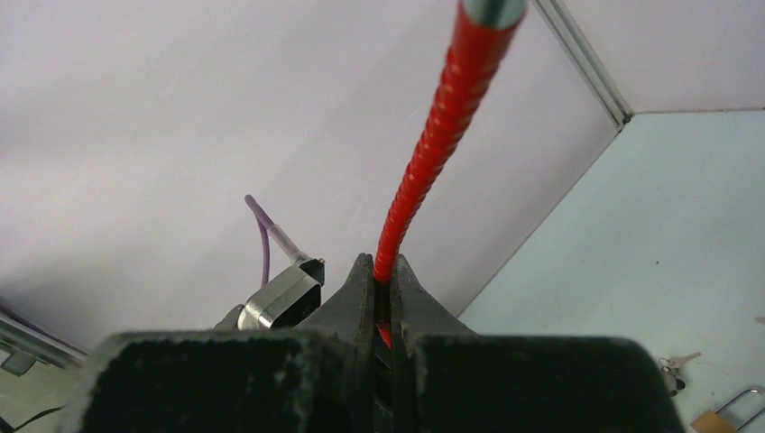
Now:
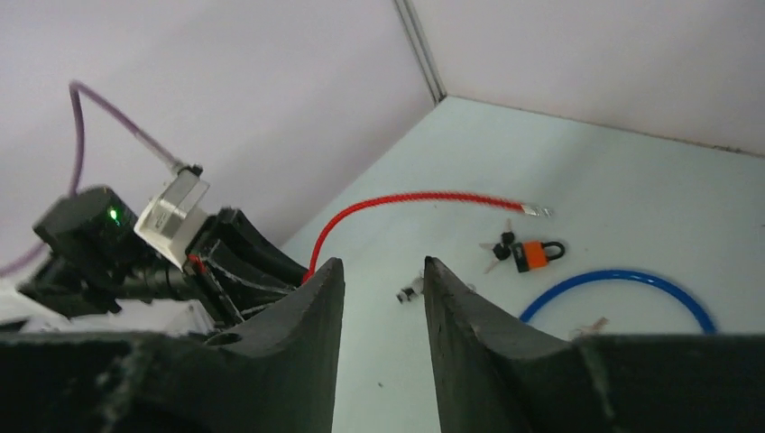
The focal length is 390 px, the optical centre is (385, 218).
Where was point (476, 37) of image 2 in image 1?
[676, 35]
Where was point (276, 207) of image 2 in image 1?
[445, 278]
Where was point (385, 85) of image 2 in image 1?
[551, 121]
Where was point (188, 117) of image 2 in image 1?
[350, 199]
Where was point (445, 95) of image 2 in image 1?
[631, 114]
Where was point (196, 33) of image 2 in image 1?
[349, 116]
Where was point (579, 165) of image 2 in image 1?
out of view
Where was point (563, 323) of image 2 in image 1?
out of view
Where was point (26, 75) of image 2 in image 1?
[219, 188]
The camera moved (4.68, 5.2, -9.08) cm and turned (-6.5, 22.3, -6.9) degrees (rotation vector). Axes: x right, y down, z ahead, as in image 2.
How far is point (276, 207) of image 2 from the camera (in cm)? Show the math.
In image 1: (445, 278)
Lens distortion: small
Without the rotation = (445, 278) rotated by (6.5, -22.3, 6.9) degrees = (286, 231)
Disparity in y = 231 - 207 = 24 px
Pixels from centre = 231 - 218 = 13 px
Depth = (focal length * move down - pixels from centre * move ahead) / disparity = (390 * 5.2 - 13 * (-9.08)) / 24 = (2028 - (-118.04)) / 24 = 2146.04 / 24 = 89.4 cm
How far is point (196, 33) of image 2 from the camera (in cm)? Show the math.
In image 1: (349, 116)
Lens distortion: small
Without the rotation = (349, 116) rotated by (6.5, -22.3, 6.9) degrees = (195, 37)
Disparity in y = 37 - 33 = 4 px, too small to triangulate
Depth: about 68.0 cm
